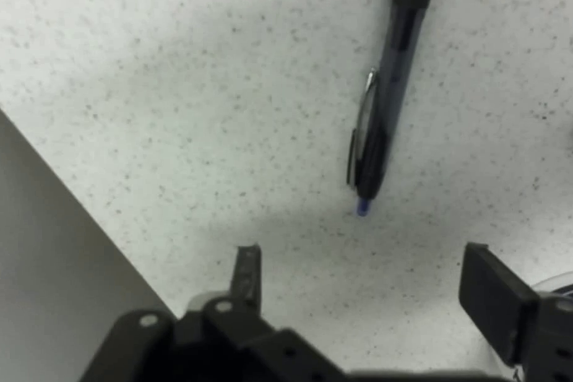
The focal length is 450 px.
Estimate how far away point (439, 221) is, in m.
0.20
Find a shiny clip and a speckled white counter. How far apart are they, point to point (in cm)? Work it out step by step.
Shiny clip: pixel (363, 123), depth ≈ 17.1 cm
Speckled white counter: pixel (247, 131), depth ≈ 17.5 cm
Gap in the image plane ≈ 4.4 cm
Depth gap = 17.5 - 17.1 = 0.4 cm
Straight-line distance = sqrt(gap in the image plane^2 + depth gap^2) = sqrt(4.4^2 + 0.4^2) = 4.4 cm
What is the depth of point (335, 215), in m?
0.20
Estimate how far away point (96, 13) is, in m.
0.15
